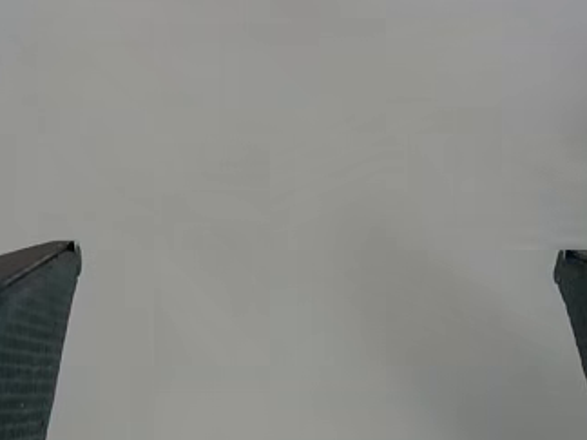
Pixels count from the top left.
The z-distance from the camera to the surface at [58, 245] is 9.7 centimeters.
From the viewpoint of this photo, the surface at [48, 370] is 8.8 centimeters away.
The range from the camera to the surface at [9, 285] is 7.6 centimeters.
The surface at [42, 314] sits 8.6 centimeters from the camera.
